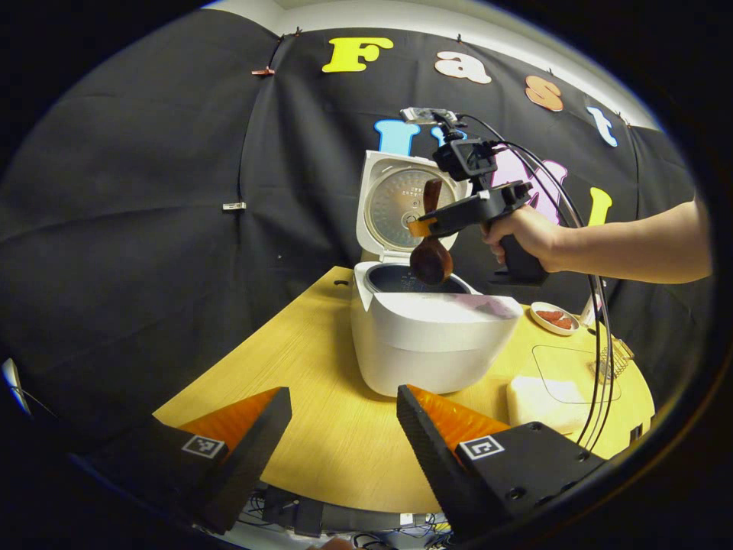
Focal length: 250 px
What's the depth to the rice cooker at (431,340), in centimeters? 28.5 centimeters
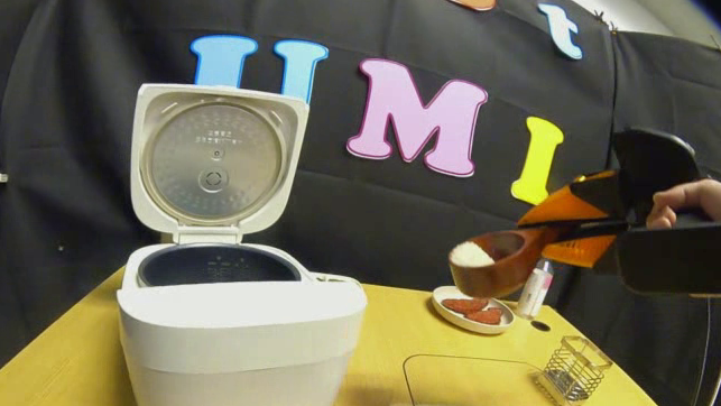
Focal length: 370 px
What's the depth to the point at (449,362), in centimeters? 56.0 centimeters
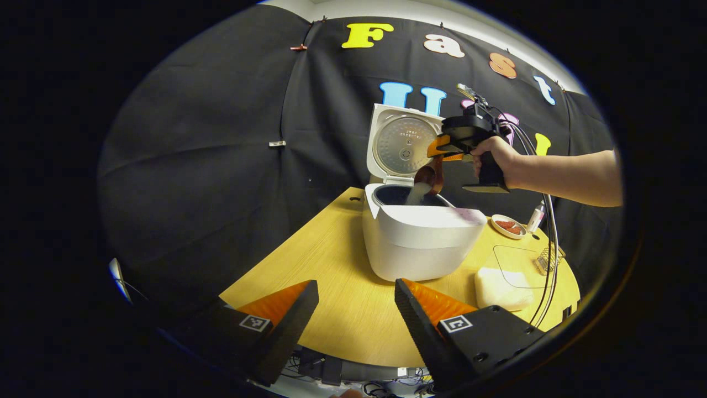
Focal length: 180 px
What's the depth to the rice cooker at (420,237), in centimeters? 27.6 centimeters
